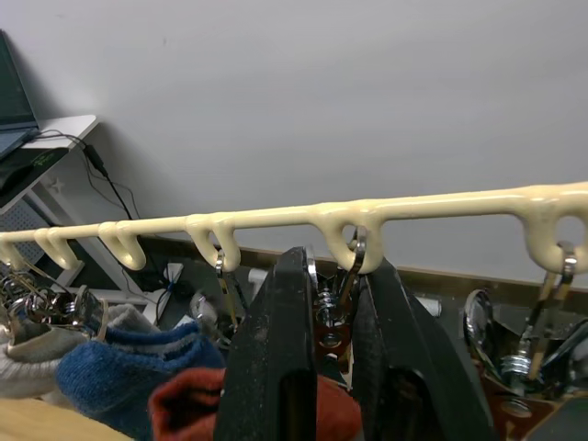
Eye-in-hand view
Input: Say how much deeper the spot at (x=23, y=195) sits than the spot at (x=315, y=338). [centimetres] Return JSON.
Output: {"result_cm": 71.8}
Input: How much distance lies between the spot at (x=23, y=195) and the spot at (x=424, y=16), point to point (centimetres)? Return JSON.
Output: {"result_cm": 90.2}
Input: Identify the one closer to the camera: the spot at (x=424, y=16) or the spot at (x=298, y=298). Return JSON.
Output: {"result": "spot at (x=298, y=298)"}
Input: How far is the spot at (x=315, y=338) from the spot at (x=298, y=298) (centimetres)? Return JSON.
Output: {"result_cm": 1.6}
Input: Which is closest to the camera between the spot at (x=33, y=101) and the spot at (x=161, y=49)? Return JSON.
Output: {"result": "spot at (x=161, y=49)"}
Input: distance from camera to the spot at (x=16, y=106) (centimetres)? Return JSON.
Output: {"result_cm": 97.0}
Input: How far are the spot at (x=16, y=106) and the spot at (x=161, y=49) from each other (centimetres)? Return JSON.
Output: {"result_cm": 49.0}
